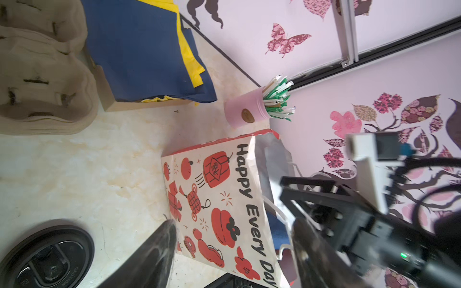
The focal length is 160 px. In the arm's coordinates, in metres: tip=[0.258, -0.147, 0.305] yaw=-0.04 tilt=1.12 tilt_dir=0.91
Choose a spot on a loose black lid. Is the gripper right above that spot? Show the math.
Loose black lid: pixel (47, 257)
Where the gripper would land: (95, 211)
Offset right in the image ~ -0.043 m
Offset up in the image ~ -0.048 m
Image right, in the arm's axes = (cos(yaw), sin(yaw)) = (cos(-0.04), sin(-0.04)) = (0.999, -0.040)
Image up, in the arm's axes = (-sin(yaw), cos(yaw)) = (0.040, 0.999)
Move = offset right * image right + offset up * image up = -0.043 * (0.999, -0.040) + (-0.048) * (0.040, 0.999) = (-0.045, -0.046) m
Target = tip + move = (0.258, -0.147) + (-0.045, -0.046) = (0.213, -0.193) m
Length of the move = sqrt((-0.045)**2 + (-0.046)**2) = 0.064 m
Lined up (within 0.02 m)? 0.064 >= 0.02, so no
